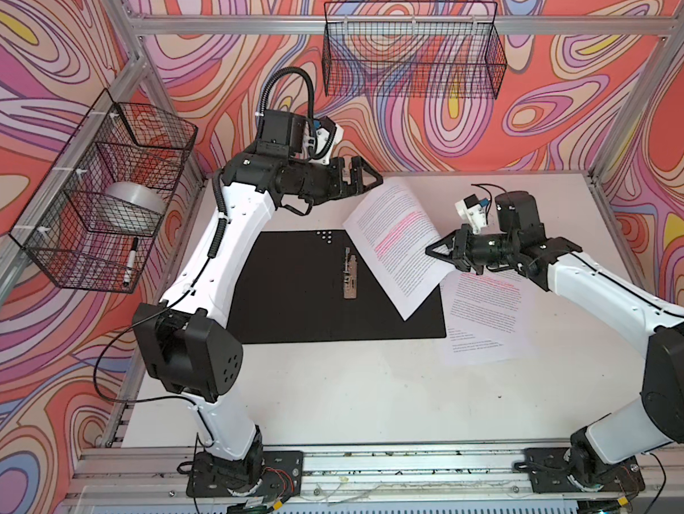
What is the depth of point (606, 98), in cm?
110.2
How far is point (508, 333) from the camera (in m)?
0.92
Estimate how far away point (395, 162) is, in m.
1.26
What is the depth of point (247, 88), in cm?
106.3
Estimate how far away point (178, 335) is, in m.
0.50
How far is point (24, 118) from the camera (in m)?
0.66
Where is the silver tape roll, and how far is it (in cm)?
(134, 208), 71.4 cm
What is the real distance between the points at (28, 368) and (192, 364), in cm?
41.2
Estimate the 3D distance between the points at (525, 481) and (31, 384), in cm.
84.5
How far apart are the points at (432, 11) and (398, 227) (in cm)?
49.0
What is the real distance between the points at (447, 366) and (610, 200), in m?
0.74
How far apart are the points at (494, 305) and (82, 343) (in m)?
0.85
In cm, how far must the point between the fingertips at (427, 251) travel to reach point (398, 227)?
9.4
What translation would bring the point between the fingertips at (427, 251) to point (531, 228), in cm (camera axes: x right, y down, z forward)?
15.5, -5.0, -14.8
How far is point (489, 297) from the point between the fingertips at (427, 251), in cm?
24.8
